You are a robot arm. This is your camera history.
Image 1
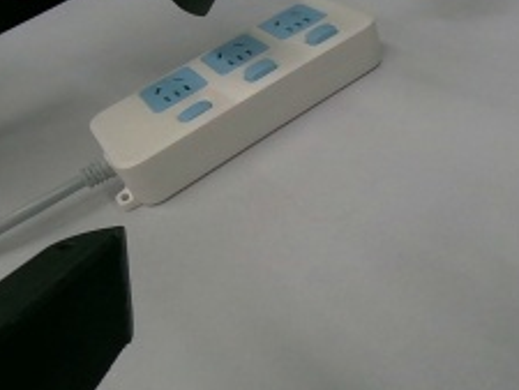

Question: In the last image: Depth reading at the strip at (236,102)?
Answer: 26.4cm

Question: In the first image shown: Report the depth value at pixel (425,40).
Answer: 29.5cm

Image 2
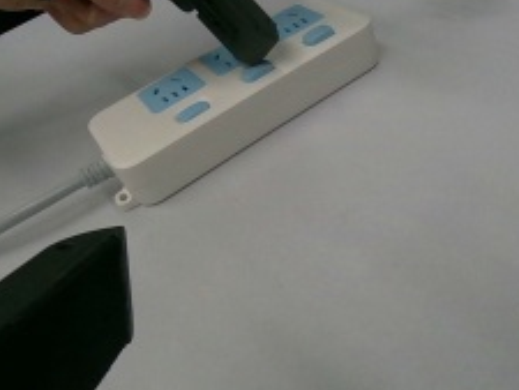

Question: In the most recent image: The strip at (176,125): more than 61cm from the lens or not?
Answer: no

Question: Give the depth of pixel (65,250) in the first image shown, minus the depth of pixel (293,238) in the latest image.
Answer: -13.9cm

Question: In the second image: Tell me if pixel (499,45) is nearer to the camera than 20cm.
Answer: no

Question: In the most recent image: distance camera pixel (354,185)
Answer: 23.4cm

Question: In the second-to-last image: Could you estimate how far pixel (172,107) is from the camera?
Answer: 28.1cm

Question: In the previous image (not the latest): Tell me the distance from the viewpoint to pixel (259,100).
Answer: 26.7cm

